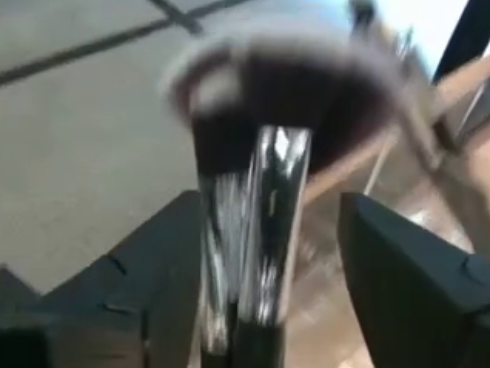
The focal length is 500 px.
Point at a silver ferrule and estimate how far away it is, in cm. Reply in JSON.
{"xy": [281, 156], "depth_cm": 12.3}
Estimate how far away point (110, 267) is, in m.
0.070
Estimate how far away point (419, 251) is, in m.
0.076
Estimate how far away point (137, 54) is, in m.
1.810
